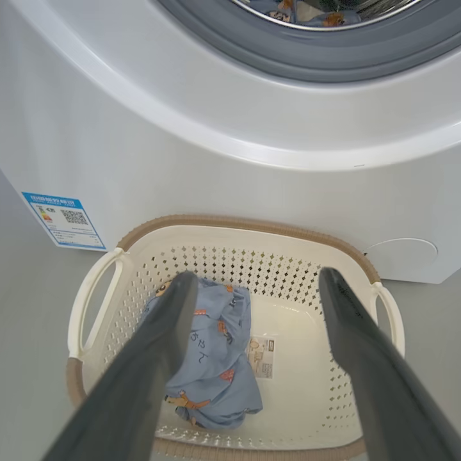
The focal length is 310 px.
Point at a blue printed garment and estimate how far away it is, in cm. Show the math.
Location: (212, 391)
Edge pixels: (204, 427), (247, 290)
Apparent size = √((247 − 204)² + (427 − 290)²) = 144 px
Real size ≈ 17.1 cm
Distance from the camera = focal length × real size ÷ apparent size = 310 × 17.1 ÷ 144 = 36.8 cm
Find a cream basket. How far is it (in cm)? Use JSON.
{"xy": [266, 257], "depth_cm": 40.4}
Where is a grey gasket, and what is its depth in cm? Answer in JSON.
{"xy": [362, 53], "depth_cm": 23.9}
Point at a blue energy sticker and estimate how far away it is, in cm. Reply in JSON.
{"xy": [61, 213], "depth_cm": 37.8}
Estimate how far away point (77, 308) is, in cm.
26.9
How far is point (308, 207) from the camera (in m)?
0.357
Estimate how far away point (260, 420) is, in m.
0.362
